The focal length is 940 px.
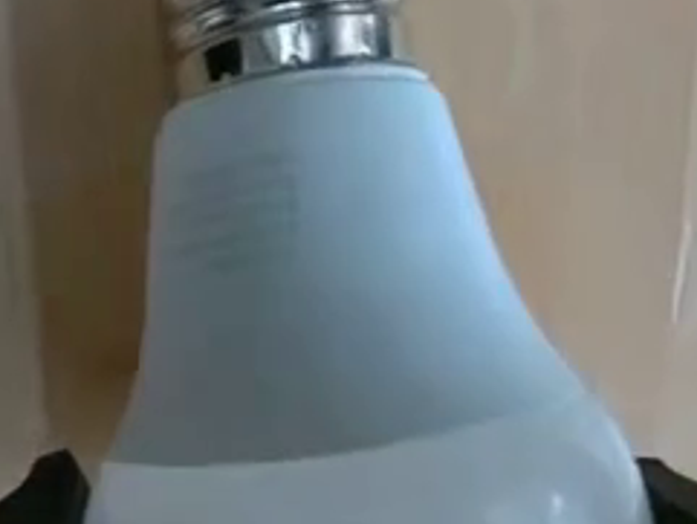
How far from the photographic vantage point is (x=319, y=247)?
0.083 metres

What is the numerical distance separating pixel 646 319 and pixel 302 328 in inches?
2.94

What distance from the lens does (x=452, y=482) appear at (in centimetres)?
7.7

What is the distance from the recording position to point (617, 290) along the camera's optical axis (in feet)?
0.448

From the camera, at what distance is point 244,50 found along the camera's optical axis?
0.089 metres

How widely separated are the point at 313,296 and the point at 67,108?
0.049 metres

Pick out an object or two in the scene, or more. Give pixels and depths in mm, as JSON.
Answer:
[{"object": "white frosted lightbulb", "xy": [342, 398], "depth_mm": 79}]

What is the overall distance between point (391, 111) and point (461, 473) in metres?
0.033

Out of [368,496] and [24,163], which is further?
[24,163]

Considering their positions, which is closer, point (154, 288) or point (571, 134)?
point (154, 288)

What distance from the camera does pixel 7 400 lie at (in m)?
0.117

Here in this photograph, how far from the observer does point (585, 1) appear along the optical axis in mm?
127

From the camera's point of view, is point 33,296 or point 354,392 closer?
point 354,392

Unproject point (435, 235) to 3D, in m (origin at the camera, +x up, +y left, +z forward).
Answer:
(0.002, -0.008, 0.086)

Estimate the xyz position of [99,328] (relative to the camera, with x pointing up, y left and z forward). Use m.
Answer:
(-0.009, 0.032, 0.118)

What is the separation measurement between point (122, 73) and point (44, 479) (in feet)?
0.162

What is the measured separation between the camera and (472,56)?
12.5 centimetres

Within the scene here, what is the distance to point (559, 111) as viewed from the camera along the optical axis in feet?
0.424
